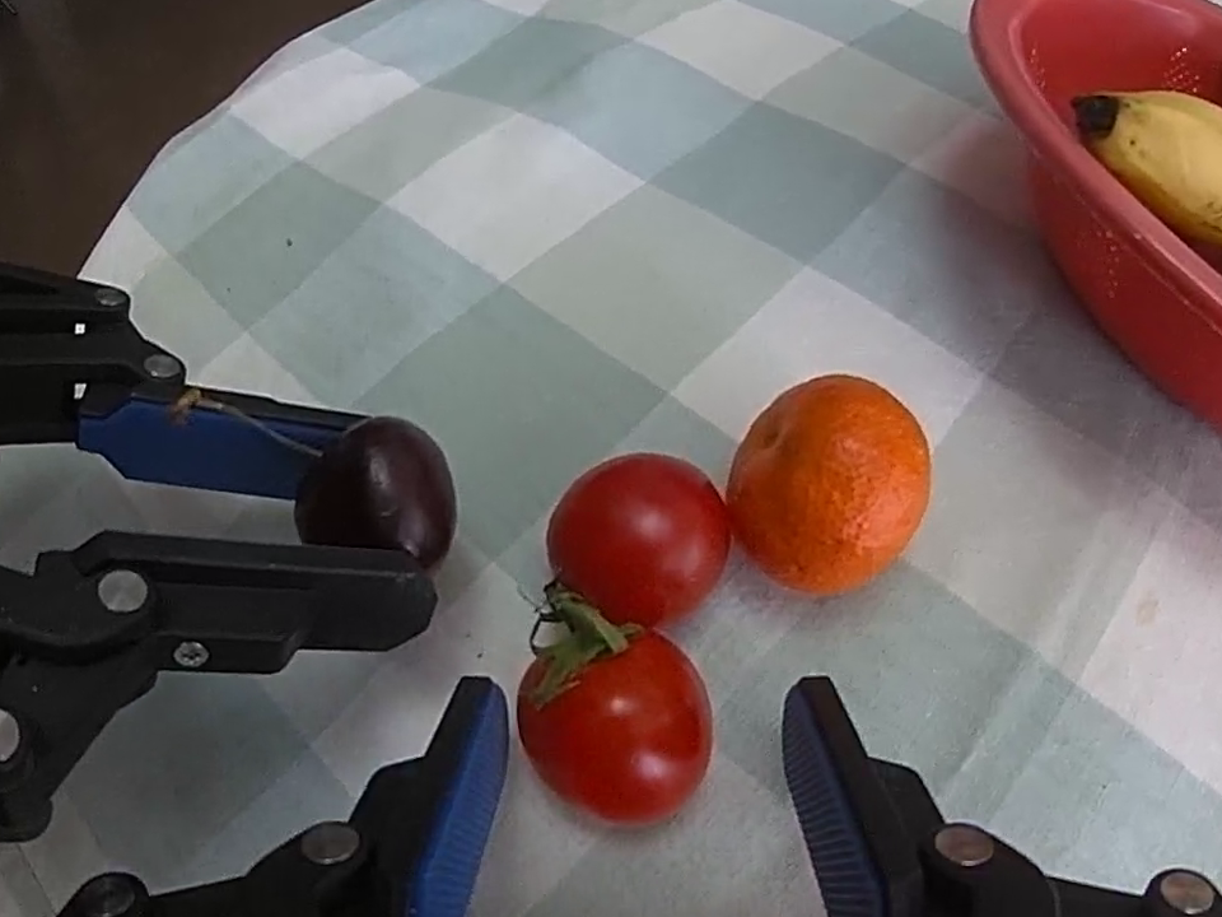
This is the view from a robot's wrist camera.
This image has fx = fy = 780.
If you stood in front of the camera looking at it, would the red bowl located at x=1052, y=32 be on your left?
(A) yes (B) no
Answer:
(A) yes
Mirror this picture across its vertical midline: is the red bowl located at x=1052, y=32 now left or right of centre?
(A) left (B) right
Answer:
(A) left
